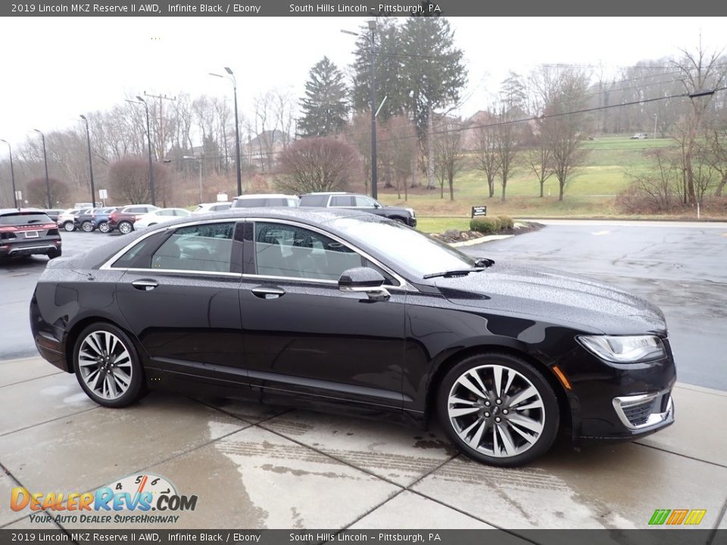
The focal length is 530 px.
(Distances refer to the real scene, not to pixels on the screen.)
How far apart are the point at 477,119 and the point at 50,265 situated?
48912 mm

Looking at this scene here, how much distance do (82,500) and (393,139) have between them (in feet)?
180

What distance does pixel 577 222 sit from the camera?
30.5 m

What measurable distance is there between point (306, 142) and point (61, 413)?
110ft

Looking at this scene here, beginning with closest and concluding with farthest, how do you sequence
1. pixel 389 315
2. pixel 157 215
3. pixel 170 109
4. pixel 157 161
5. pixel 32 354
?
1. pixel 389 315
2. pixel 32 354
3. pixel 157 215
4. pixel 157 161
5. pixel 170 109

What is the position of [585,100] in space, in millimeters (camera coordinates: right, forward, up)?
(19108, 45344, 14811)

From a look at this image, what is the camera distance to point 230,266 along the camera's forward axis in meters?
3.84

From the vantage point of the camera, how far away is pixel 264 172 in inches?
2662

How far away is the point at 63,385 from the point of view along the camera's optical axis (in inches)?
189

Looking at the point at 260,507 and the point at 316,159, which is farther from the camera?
the point at 316,159

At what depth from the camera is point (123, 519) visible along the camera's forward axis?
9.08 ft

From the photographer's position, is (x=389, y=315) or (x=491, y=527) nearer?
(x=491, y=527)

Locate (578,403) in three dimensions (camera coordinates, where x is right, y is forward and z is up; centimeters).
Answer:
(121, 298, -74)

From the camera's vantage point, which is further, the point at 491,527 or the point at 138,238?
the point at 138,238

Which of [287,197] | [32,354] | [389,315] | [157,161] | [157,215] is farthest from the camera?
[157,161]

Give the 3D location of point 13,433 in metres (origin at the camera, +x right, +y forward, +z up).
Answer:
(-2.53, 3.81, -1.16)

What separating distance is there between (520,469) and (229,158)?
77175 millimetres

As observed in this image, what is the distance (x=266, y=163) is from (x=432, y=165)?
86.6 ft

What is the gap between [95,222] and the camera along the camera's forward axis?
1318 inches

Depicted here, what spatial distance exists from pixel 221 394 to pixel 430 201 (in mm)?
48516

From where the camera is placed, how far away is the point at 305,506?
283 centimetres

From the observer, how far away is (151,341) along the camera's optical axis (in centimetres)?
400

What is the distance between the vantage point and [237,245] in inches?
153
